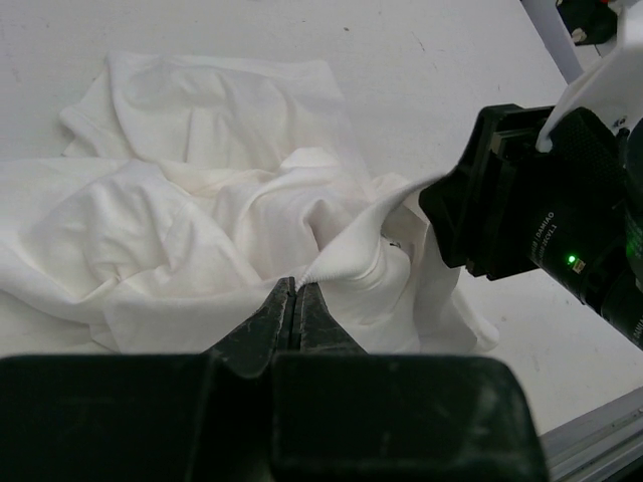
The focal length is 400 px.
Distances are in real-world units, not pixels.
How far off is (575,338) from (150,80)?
0.497m

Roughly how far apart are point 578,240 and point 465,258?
0.065 m

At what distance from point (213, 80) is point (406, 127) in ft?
0.706

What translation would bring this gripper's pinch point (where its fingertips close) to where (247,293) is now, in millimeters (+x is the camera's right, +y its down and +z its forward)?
(-29, 9, 56)

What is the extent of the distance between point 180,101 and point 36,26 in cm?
13.0

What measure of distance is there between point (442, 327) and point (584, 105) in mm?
172

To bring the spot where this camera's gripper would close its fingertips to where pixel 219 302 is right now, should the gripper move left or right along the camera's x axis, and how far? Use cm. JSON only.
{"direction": "left", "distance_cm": 4.5}

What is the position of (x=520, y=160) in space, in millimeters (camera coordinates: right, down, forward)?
(98, -40, 186)

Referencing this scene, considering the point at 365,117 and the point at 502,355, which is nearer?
the point at 502,355

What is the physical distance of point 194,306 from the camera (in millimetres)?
213

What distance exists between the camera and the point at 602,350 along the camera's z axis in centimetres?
42.4

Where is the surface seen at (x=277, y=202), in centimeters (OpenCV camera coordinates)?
(-2.2, -2.5, 23.6)

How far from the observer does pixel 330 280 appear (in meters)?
0.166

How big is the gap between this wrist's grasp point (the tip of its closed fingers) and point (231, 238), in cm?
9.7

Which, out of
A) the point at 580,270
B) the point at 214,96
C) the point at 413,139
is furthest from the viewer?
the point at 413,139

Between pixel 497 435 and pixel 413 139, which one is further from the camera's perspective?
pixel 413 139

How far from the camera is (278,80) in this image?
0.404m

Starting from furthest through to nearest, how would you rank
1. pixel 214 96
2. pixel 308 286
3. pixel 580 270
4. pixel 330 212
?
pixel 214 96 → pixel 330 212 → pixel 580 270 → pixel 308 286

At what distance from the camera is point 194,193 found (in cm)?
30.5

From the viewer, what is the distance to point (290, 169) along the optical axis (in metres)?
0.270

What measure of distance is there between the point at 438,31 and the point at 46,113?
49.5 cm

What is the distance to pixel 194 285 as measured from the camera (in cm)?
22.1

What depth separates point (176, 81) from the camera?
36.0cm

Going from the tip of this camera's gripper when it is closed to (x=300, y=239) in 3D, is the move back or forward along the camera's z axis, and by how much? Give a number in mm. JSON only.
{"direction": "forward", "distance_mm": 69}

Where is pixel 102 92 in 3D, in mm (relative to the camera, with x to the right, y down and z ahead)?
(-179, -129, 331)

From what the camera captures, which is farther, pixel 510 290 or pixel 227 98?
pixel 510 290

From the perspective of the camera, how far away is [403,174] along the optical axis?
0.418 meters
